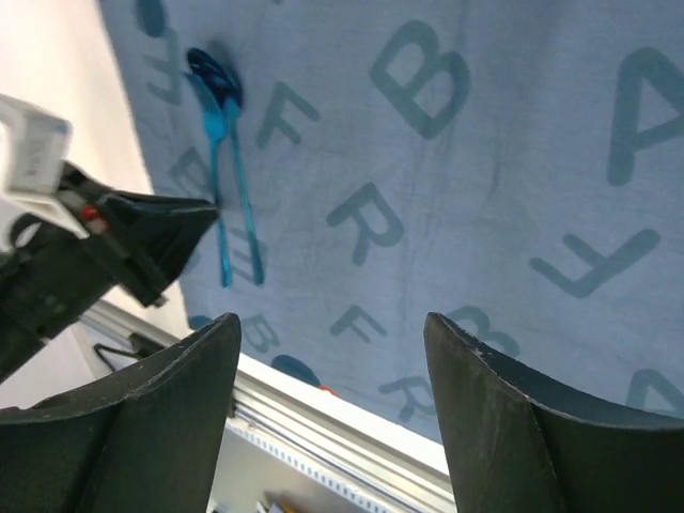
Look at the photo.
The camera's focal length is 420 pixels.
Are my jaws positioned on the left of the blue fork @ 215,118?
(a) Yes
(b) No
(b)
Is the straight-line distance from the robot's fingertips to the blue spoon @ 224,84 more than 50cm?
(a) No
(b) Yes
(a)
